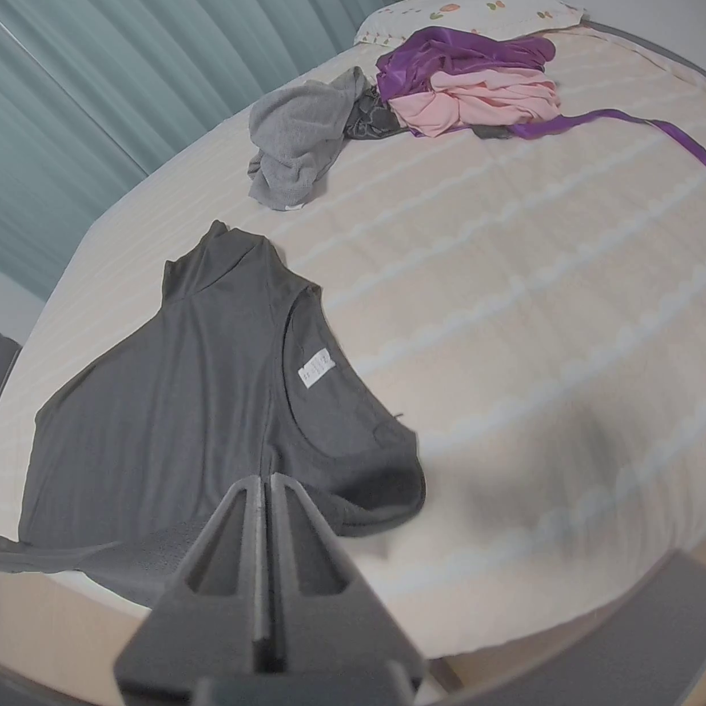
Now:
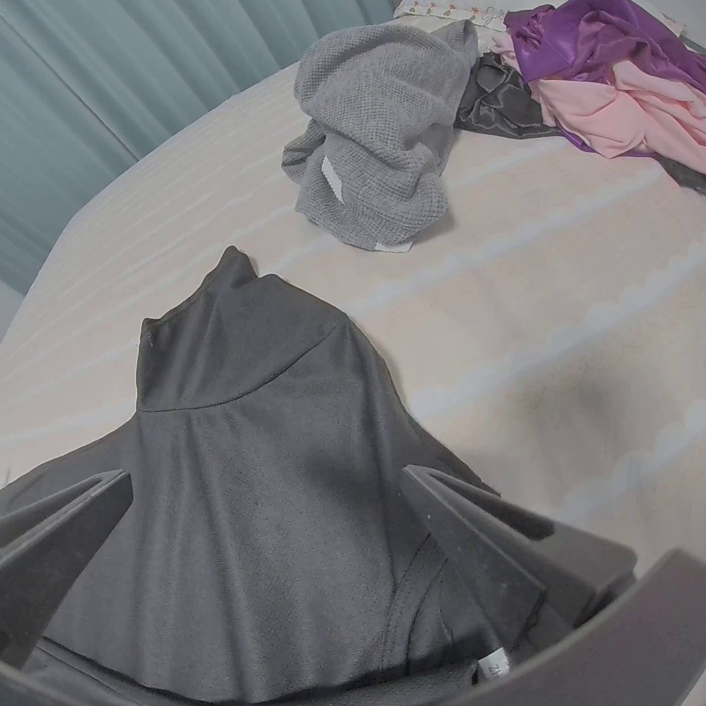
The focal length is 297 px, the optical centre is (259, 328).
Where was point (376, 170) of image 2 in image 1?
[281, 170]
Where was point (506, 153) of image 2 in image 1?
[368, 149]
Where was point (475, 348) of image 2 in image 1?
[319, 239]
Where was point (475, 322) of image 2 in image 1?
[321, 230]
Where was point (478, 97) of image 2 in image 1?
[358, 118]
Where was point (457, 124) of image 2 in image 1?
[346, 137]
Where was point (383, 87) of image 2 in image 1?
[287, 126]
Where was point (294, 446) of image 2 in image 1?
[238, 291]
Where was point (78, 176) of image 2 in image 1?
[94, 189]
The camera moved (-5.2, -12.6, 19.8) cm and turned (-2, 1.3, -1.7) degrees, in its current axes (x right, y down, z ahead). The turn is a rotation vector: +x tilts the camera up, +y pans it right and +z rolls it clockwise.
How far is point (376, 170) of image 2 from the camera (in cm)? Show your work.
Same point in image 1: (281, 170)
Lens distortion: too large to triangulate
Depth ≈ 18.4 cm
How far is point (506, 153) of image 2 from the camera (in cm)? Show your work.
Same point in image 1: (368, 149)
Lens distortion: too large to triangulate
Depth ≈ 18.8 cm
